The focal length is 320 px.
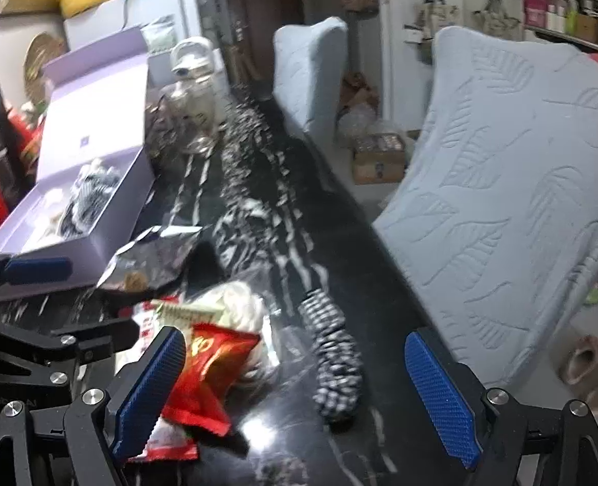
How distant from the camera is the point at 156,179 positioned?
17.85 inches

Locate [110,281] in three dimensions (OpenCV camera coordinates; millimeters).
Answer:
(-153, 31, 223)

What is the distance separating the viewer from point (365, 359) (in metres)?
0.200

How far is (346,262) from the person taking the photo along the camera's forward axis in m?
0.276

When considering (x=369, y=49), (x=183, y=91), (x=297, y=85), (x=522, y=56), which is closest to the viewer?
(x=522, y=56)

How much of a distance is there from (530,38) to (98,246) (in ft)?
5.885

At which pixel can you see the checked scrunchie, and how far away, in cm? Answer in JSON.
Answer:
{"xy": [336, 370], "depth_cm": 16.4}

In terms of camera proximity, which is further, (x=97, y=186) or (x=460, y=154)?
(x=460, y=154)

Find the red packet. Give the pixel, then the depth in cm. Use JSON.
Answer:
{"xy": [210, 364], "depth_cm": 15.9}

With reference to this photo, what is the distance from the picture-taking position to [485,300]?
0.383m

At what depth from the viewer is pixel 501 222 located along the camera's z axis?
37.4cm

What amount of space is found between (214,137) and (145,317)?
0.382 meters

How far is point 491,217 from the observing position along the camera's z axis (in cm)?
38.9

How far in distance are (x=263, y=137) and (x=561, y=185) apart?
1.563 ft

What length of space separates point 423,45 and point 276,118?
165.7 cm

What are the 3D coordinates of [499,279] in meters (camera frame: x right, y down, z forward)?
(0.273, 0.050, 0.367)

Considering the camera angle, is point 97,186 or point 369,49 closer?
point 97,186

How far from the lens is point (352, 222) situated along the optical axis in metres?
0.319

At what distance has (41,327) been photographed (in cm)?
23.5
